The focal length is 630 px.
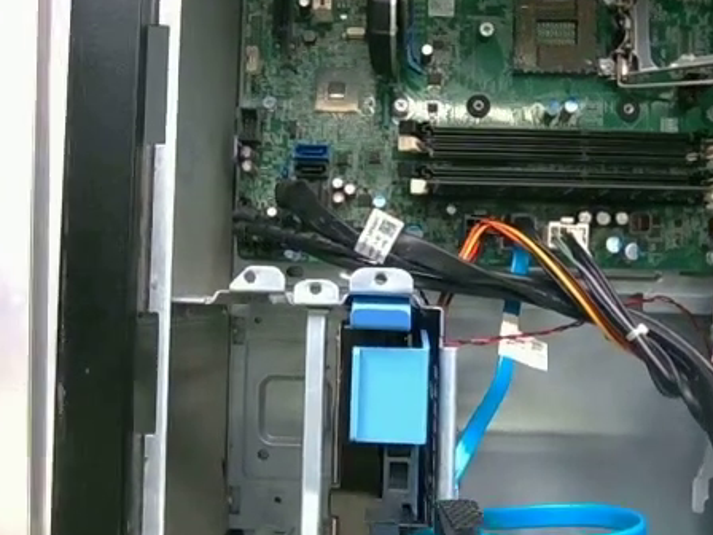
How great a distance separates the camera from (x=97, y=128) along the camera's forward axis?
16.3 centimetres

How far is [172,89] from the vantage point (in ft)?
0.558

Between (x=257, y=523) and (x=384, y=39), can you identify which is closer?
(x=384, y=39)

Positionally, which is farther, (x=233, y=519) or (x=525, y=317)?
(x=233, y=519)

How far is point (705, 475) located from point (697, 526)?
0.079 metres

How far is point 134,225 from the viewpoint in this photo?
16.3 cm

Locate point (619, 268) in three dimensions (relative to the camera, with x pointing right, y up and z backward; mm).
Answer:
(131, 0, -309)

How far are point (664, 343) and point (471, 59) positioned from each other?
0.165 metres

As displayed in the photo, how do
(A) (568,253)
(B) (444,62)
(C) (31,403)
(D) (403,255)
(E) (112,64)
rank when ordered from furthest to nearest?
(C) (31,403)
(B) (444,62)
(A) (568,253)
(D) (403,255)
(E) (112,64)

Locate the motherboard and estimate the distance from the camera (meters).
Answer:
(510, 74), 0.316 meters

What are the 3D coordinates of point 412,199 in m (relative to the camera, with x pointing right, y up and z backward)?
(0.028, 0.033, -0.314)

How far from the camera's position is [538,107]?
31.4 centimetres

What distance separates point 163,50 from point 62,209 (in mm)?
49

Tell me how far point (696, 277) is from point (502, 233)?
0.380 ft

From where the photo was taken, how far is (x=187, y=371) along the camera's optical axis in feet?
0.853

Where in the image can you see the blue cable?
[557, 534]

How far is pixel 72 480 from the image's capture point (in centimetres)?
15.9

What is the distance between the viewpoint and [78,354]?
6.31 inches

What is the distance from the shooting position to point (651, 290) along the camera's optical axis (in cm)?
31.3
